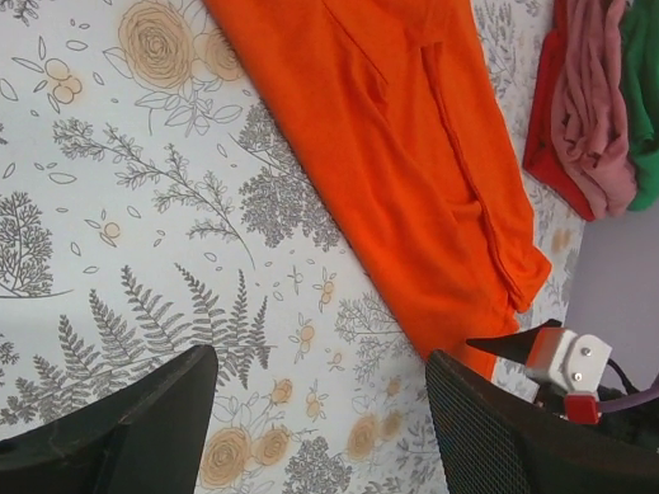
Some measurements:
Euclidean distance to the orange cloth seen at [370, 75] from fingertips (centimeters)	24.9
